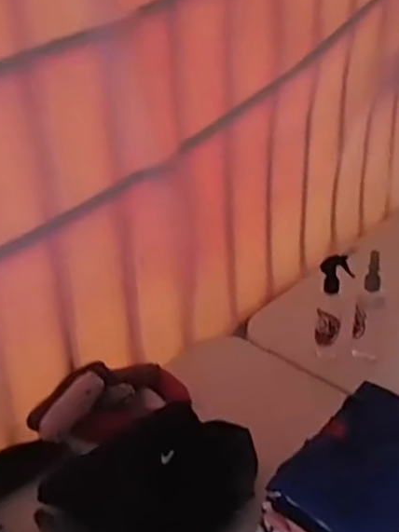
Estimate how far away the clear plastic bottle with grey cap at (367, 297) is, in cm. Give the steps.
Edges: (375, 249), (363, 359)
True size ≈ 19.1 cm
Size in the image = √((375 − 363)² + (359 − 249)²) = 111 px
Focal length ≈ 620 px
Distance from the camera = focal length × true size ÷ size in the image = 620 × 19.1 ÷ 111 = 106.7 cm
